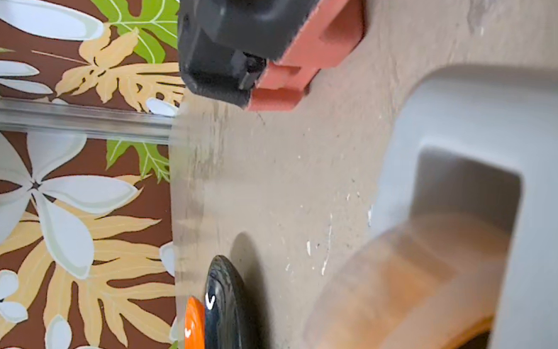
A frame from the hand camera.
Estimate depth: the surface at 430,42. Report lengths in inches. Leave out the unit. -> 6.1
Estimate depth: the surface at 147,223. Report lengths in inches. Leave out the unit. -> 35.4
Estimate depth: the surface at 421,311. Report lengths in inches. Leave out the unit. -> 2.3
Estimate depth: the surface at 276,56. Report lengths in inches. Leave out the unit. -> 7.8
